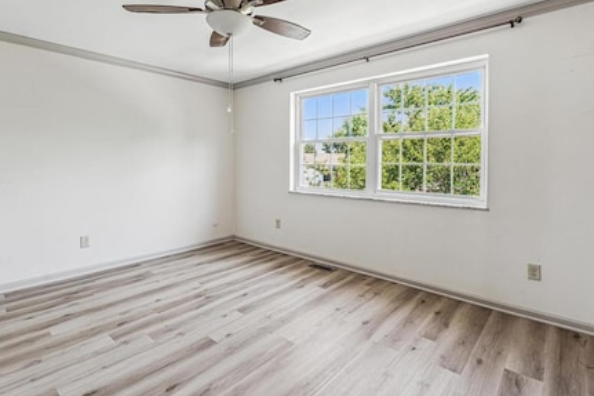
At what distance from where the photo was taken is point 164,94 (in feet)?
13.2

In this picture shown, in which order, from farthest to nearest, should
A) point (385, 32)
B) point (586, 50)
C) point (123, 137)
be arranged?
point (123, 137)
point (385, 32)
point (586, 50)

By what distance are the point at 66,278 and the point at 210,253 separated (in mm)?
1583

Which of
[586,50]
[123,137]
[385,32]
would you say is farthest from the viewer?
[123,137]

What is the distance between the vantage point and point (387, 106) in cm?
342

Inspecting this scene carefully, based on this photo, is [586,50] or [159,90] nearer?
[586,50]

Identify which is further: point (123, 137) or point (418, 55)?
point (123, 137)

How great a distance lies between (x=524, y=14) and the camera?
8.02 feet

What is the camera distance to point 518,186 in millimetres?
2641

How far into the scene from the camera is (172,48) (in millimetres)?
3234

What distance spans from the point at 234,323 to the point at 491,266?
2.16m

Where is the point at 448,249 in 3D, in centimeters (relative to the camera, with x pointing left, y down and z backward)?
(-138, 44, -304)

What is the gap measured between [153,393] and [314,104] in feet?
11.1

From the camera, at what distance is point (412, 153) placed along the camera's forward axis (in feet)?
10.8

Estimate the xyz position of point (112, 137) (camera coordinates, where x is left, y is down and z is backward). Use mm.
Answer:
(2152, -723, -3605)

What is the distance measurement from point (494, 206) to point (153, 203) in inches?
146

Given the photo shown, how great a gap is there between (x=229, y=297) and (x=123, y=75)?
9.25 feet

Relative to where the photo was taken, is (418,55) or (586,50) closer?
(586,50)

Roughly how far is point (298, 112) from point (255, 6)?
2.45 meters

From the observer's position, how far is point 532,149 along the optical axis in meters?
2.55

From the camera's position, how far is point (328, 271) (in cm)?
377

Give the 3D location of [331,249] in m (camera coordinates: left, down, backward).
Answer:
(-0.40, 0.58, -3.94)

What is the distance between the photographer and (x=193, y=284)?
3.30 metres
